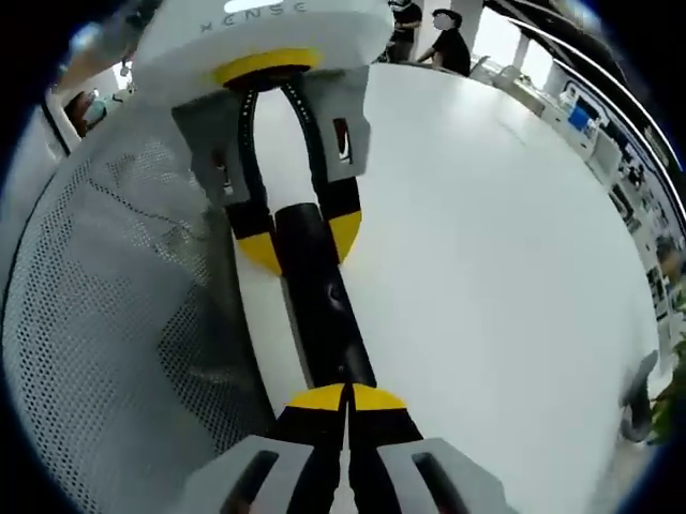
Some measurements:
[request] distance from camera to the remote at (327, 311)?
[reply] 142 mm
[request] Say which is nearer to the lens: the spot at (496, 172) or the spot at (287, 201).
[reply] the spot at (287, 201)
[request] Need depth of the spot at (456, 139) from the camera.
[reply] 271 mm
